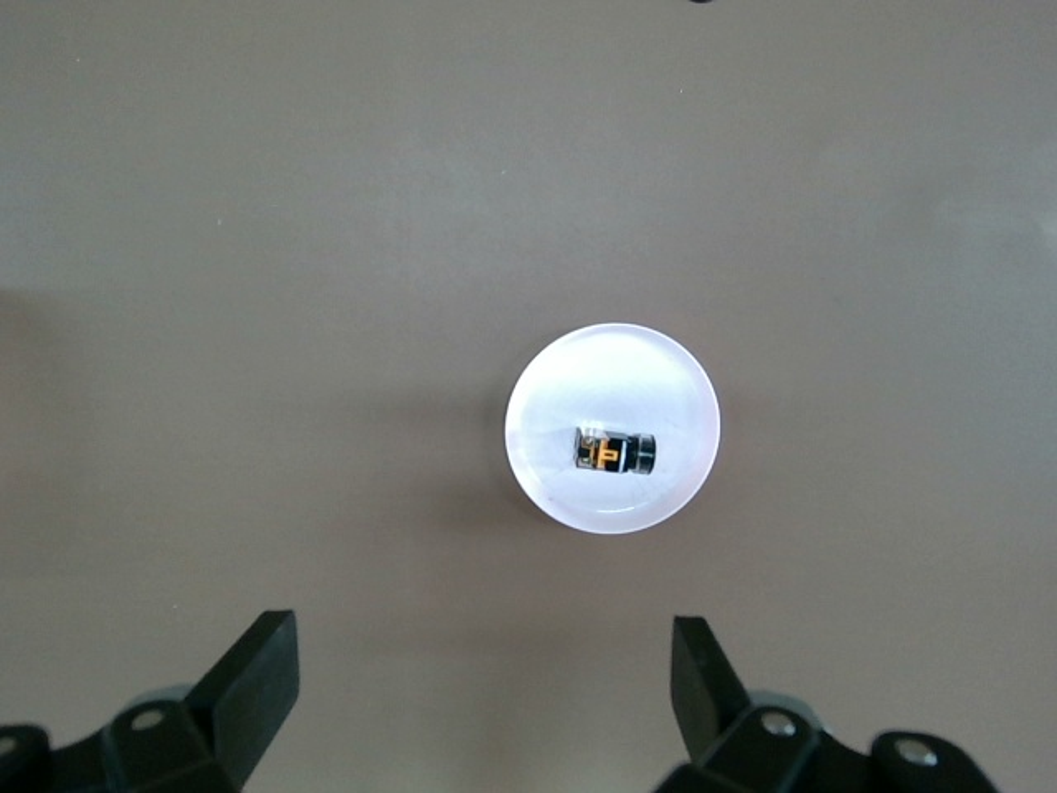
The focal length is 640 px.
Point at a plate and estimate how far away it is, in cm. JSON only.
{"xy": [570, 389], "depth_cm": 56.1}
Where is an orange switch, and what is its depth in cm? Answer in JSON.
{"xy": [615, 451], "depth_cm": 53.6}
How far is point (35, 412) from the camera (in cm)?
55.7
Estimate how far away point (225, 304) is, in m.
0.55
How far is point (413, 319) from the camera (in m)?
0.55
